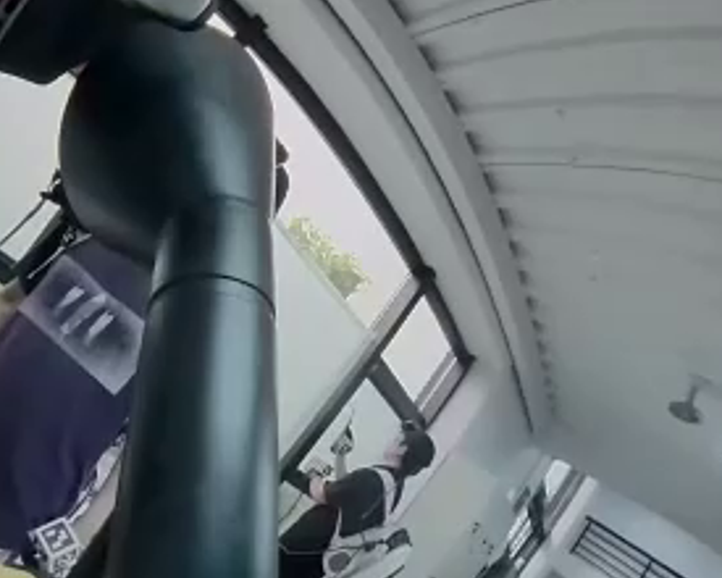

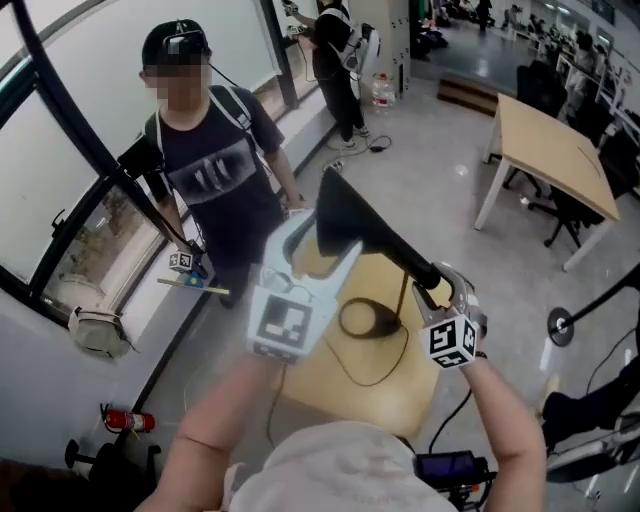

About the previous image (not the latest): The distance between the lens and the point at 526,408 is 3.54 m.
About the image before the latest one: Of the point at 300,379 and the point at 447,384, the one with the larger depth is the point at 447,384.
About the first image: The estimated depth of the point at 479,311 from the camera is 2.77 m.
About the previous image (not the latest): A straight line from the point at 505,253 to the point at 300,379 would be 1.43 m long.
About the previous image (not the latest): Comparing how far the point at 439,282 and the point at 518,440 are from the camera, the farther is the point at 518,440.
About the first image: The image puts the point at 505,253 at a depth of 2.58 m.
